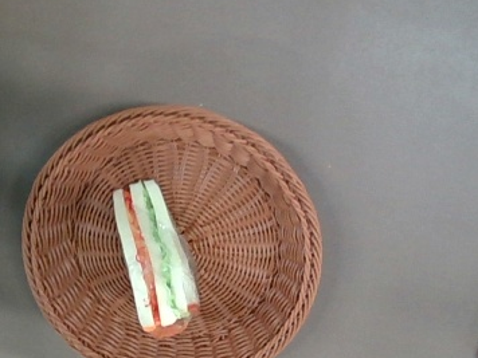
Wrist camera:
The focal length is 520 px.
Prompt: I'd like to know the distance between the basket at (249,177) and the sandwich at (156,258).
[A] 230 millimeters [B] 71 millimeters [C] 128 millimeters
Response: C

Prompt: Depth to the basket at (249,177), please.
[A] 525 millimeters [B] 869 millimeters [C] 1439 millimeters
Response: A

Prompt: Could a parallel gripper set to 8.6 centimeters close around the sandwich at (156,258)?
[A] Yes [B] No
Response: A

